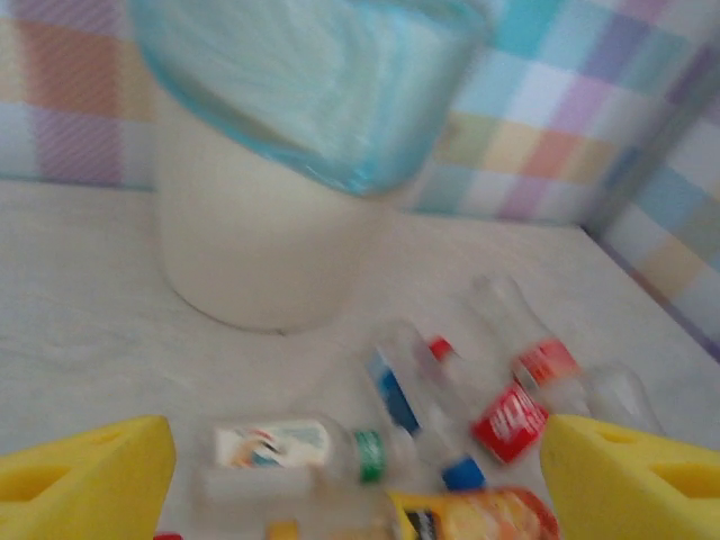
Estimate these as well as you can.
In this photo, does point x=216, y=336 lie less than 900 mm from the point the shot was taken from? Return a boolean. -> True
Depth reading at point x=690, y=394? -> 575 mm.
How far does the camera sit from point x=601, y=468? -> 72 mm.
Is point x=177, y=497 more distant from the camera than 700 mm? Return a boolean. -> False
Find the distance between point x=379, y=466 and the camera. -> 322 mm.
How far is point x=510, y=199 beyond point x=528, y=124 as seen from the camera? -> 105 mm.
